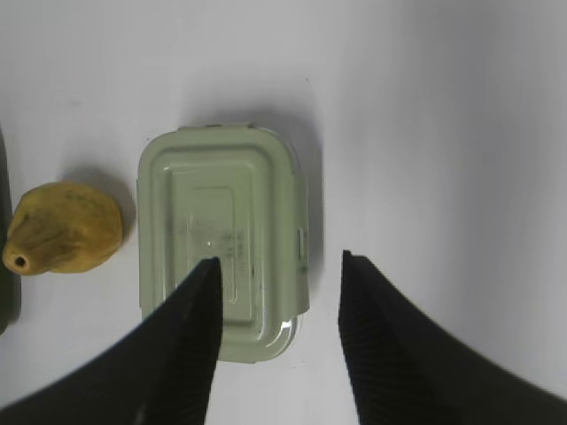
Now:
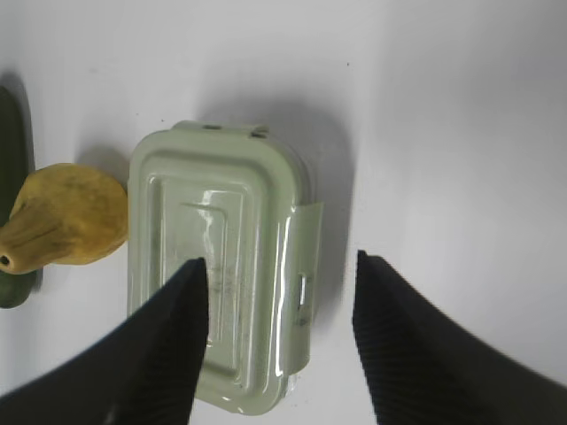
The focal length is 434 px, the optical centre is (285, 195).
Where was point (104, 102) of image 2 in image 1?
[88, 127]
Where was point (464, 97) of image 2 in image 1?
[395, 93]
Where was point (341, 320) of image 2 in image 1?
[323, 282]
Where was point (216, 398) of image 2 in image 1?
[238, 353]
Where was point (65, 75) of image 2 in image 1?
[44, 108]
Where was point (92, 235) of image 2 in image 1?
[94, 240]
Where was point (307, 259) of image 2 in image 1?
[301, 219]
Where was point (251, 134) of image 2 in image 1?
[247, 126]
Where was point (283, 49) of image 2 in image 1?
[254, 69]
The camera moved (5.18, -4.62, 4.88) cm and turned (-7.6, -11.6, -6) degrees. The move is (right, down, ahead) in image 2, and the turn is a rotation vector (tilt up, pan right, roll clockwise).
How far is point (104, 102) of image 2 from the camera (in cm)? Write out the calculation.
In image 1: (88, 127)
Lens distortion: small
Without the rotation = (88, 127) rotated by (7.6, 11.6, 6) degrees = (192, 58)
Disparity in x = 192 - 104 = 88 px
Pixels from centre = 192 - 285 = -93 px
Depth = (focal length * move right - pixels from centre * move ahead) / disparity = (434 * 5.18 - (-93) * 4.88) / 88 = (2248.12 - (-453.84)) / 88 = 2701.96 / 88 = 30.7 cm
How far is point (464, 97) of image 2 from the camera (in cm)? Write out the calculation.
In image 1: (395, 93)
Lens distortion: small
Without the rotation = (395, 93) rotated by (7.6, 11.6, 6) degrees = (517, 37)
Disparity in y = 37 - 97 = -60 px
Pixels from centre = 37 - 195 = -158 px
Depth = (focal length * move down - pixels from centre * move ahead) / disparity = (434 * (-4.62) - (-158) * 4.88) / (-60) = (-2005.08 - (-771.04)) / (-60) = -1234.04 / (-60) = 20.6 cm
